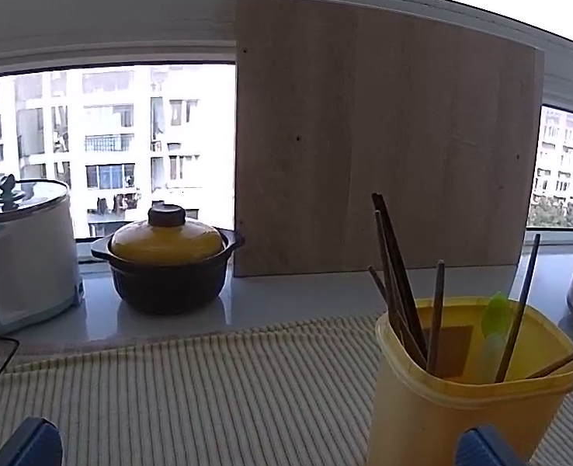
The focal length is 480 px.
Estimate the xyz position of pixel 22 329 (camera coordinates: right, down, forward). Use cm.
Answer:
(-32.5, 11.3, 51.7)

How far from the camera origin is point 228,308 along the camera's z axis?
618 mm

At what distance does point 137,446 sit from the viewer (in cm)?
36.2

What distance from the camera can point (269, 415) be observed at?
0.419 metres

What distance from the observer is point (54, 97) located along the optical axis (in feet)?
2.144

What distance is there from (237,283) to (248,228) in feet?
0.267

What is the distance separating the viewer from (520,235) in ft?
2.776

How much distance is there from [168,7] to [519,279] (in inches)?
28.71

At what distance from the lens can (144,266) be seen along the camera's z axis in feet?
1.790

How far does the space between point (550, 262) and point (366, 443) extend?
0.713 m

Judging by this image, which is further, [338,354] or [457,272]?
[457,272]

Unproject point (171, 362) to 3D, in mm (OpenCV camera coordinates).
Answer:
(-121, 136, 483)

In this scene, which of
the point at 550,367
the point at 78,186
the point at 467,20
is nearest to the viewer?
the point at 550,367

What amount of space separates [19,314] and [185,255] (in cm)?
21.7

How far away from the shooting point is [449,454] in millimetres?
273

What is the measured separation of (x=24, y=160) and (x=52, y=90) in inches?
4.71

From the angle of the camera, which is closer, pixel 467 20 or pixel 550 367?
pixel 550 367

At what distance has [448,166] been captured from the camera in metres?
0.758

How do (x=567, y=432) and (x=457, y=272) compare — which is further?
(x=457, y=272)

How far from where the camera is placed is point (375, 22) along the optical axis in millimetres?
659

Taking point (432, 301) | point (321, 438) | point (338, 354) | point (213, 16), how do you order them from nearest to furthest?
point (432, 301), point (321, 438), point (338, 354), point (213, 16)

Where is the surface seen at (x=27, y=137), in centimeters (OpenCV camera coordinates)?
(-39.8, -15.9, 66.0)

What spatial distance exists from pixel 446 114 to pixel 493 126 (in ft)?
0.338
